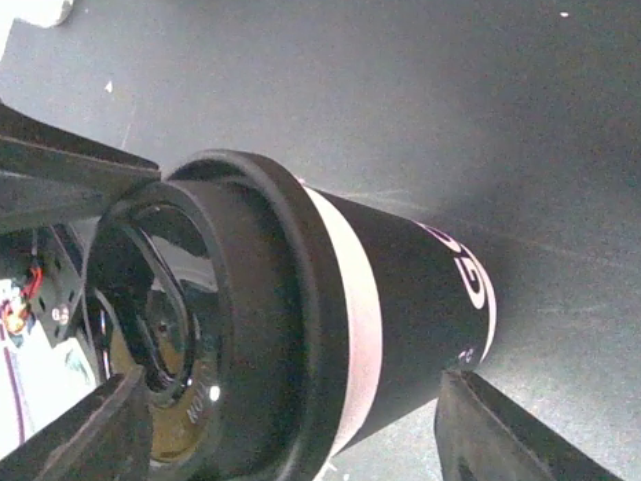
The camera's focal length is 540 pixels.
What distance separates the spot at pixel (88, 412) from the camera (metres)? approx. 0.076 m
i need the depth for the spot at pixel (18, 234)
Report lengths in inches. approx. 16.2 in
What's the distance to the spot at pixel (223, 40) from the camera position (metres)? approx. 0.310 m
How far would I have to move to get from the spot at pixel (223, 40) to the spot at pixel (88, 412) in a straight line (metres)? approx. 0.275 m
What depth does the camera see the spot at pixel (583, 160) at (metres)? approx. 0.185 m
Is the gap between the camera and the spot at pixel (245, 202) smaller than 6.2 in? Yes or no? yes
